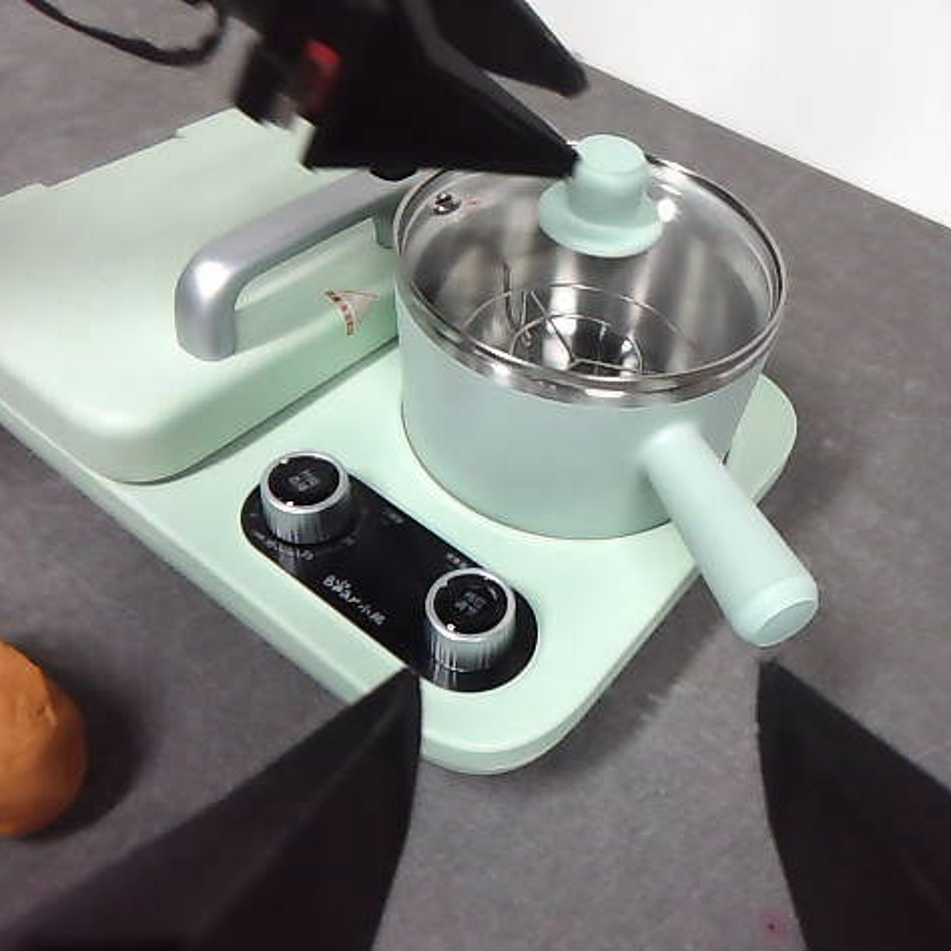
Quick check: fingertips to the mint-green cylindrical steamer, along the approach axis, how far? Answer: 0.202 m
If I want the fingers aimed exactly at the potato, how do I shift them without going forward? Answer: 0.192 m to the left, 0.126 m down
how far ahead along the gripper direction is the potato Answer: 0.140 m
which way to nudge the arm for the mint-green cylindrical steamer, left or right Answer: right
